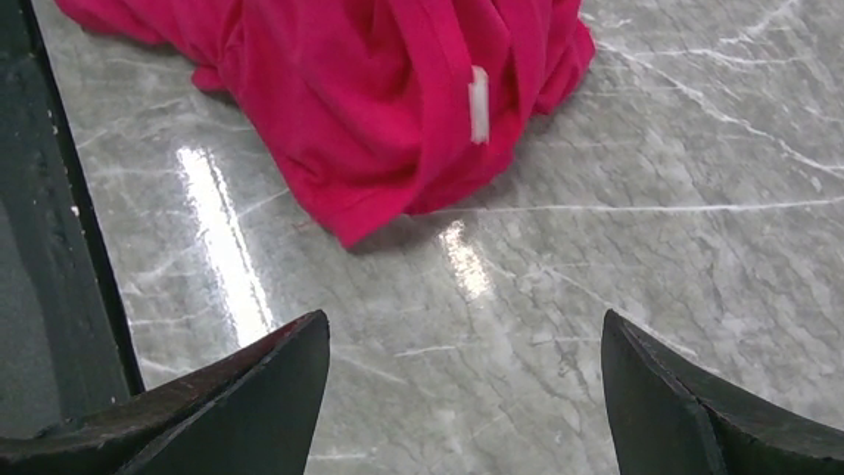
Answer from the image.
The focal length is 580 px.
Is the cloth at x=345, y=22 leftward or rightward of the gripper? Left.
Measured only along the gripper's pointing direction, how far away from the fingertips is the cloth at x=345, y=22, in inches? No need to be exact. 6 in.
